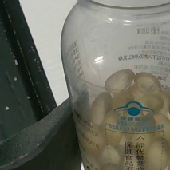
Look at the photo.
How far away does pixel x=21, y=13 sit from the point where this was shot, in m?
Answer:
Roughly 0.421 meters from the viewpoint.
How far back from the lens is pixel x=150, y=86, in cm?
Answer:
Maybe 9.2 centimeters.
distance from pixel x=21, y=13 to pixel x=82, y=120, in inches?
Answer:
Best guess: 13.2 inches.
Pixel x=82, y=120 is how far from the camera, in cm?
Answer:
It's about 11.2 centimeters away.
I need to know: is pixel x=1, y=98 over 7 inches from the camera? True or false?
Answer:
True.
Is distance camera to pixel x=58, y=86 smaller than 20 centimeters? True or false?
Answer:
False.
